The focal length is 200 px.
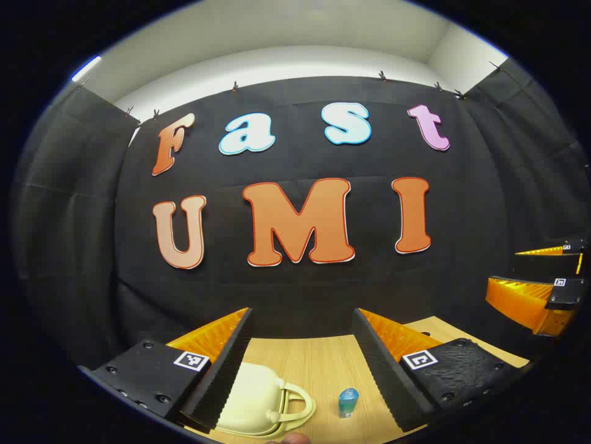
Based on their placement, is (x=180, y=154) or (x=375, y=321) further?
(x=180, y=154)

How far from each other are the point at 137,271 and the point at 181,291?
0.303m

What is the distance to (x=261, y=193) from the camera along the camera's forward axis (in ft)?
2.279

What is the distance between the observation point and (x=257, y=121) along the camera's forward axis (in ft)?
2.362

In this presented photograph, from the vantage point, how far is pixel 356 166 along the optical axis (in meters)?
0.689

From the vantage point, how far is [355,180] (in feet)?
2.239

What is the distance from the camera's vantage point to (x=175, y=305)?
72.8cm

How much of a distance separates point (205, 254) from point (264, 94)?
84.2cm

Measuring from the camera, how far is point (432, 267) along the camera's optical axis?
0.642 m

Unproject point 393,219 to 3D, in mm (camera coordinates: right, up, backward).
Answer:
(366, 13, -675)

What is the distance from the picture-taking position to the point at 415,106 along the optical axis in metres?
0.684

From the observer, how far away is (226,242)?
2.333 feet

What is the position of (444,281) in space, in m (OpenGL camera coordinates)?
(0.645, -0.290, -0.636)

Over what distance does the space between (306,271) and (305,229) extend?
0.178 meters

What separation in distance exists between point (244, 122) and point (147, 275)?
928mm

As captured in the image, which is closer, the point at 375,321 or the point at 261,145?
the point at 375,321

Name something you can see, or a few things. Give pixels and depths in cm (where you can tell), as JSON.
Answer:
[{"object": "small cream suitcase", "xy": [253, 404]}, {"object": "wooden table", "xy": [321, 364], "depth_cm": 51.0}]
